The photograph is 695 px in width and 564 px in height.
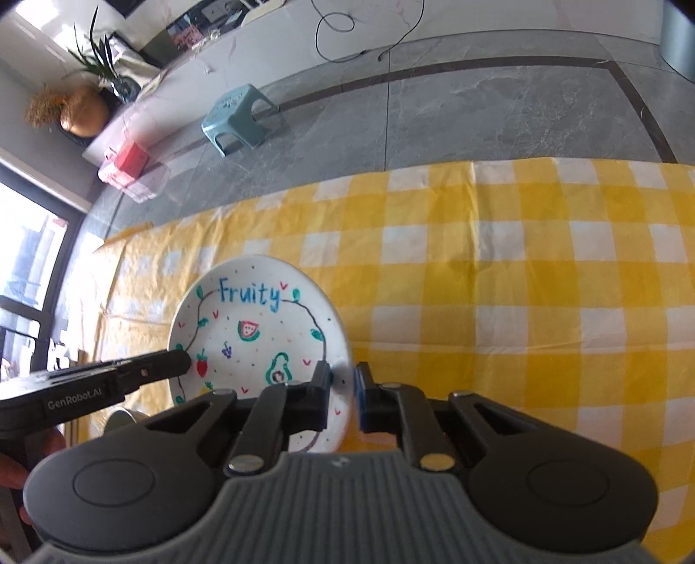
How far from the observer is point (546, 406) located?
14.3cm

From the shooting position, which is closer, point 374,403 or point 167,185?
point 374,403

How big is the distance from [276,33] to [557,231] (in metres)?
1.201

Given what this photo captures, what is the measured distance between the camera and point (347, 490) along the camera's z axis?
0.048 m

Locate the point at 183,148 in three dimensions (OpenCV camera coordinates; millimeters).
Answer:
(-749, -675, 1292)

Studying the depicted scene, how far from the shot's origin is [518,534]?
3.4 cm

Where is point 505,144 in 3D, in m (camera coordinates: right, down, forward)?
(0.375, -0.340, 0.626)

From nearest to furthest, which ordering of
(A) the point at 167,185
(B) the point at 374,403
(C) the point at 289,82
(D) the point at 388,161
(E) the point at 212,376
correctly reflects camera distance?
1. (B) the point at 374,403
2. (E) the point at 212,376
3. (D) the point at 388,161
4. (C) the point at 289,82
5. (A) the point at 167,185

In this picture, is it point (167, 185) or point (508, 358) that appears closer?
point (508, 358)

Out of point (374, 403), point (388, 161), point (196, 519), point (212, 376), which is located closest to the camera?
point (196, 519)

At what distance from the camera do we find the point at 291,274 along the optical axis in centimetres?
16.9

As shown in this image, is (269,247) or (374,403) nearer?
(374,403)

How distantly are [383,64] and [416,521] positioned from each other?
46.25 inches

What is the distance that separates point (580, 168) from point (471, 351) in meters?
0.151

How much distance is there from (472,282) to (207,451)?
0.167 metres

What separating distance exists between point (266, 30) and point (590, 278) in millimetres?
1249

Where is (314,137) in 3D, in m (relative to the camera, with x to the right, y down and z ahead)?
(-0.083, -0.464, 0.899)

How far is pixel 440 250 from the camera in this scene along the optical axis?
0.649 ft

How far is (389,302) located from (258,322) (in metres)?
0.081

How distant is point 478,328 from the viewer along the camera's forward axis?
0.173m

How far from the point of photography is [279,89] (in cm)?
108.7

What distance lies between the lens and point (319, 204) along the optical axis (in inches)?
9.93

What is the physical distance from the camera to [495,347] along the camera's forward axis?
166mm
